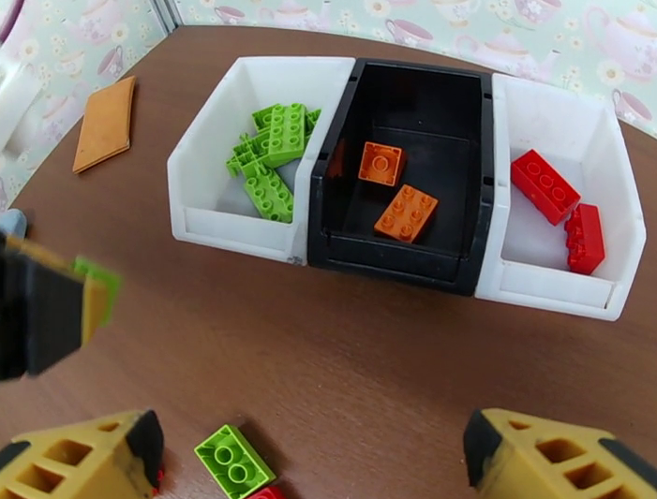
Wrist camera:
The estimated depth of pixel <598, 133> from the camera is 27 centimetres.
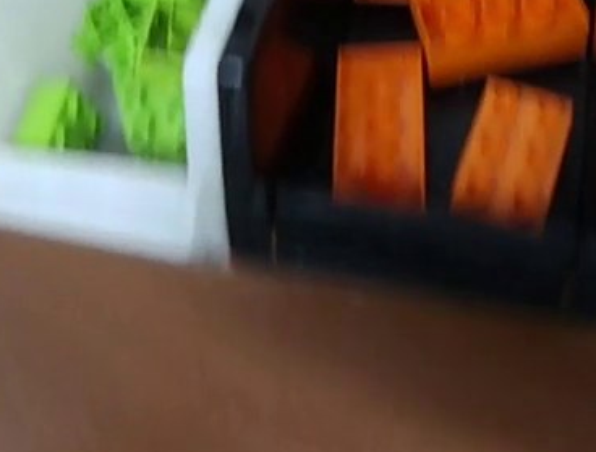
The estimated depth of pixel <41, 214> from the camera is 24 centimetres.
